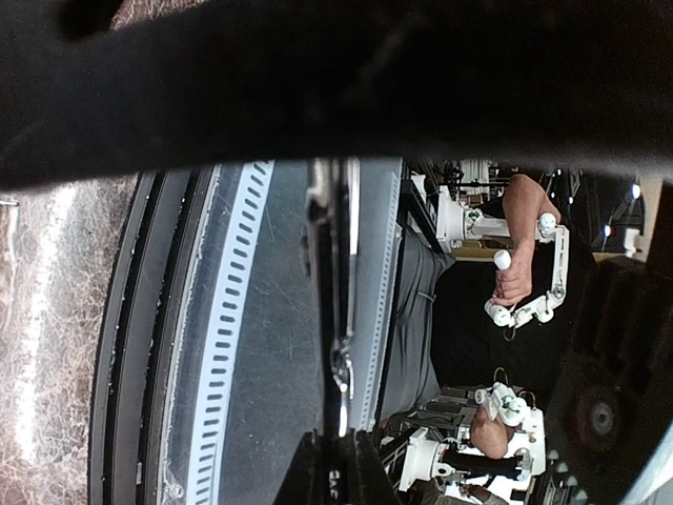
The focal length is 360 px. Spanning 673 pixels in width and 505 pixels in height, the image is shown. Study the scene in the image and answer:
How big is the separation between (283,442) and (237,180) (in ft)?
0.90

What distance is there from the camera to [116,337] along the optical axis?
0.19 meters

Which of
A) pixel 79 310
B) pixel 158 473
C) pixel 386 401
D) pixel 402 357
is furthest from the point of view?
pixel 402 357

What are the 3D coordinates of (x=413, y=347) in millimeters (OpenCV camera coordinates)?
(201, 219, 808)

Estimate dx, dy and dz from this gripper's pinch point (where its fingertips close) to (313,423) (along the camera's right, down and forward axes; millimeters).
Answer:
(-19, 154, 317)

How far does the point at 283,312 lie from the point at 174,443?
6.43 inches

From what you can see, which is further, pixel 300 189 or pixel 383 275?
pixel 383 275

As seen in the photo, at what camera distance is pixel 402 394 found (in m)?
0.75

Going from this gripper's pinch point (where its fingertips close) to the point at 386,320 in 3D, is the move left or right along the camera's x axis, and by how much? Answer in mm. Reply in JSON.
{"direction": "right", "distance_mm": 99}

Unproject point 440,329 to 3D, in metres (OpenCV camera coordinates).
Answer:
(0.296, 0.200, 0.908)

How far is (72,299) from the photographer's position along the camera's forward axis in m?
0.17

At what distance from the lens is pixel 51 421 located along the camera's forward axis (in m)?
0.15

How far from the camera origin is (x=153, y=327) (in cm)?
21.8

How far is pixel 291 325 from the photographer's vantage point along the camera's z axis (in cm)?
36.3

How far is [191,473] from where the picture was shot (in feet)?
0.78

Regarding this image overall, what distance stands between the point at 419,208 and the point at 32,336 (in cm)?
71.5

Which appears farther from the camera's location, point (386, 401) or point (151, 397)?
point (386, 401)

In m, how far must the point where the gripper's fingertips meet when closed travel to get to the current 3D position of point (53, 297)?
0.17

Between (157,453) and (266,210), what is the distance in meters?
0.22

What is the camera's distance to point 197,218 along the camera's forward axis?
25.0 centimetres

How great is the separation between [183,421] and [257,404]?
90 mm

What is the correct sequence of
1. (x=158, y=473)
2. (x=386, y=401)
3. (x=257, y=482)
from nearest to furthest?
1. (x=158, y=473)
2. (x=257, y=482)
3. (x=386, y=401)

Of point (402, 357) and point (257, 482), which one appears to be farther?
point (402, 357)

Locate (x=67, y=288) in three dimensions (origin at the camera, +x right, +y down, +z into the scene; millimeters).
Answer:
(-144, 19, 164)

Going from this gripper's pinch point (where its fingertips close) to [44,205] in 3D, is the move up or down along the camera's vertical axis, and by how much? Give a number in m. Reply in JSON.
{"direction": "up", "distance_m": 0.079}

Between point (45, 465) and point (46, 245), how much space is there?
127 mm

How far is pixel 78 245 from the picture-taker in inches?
6.68
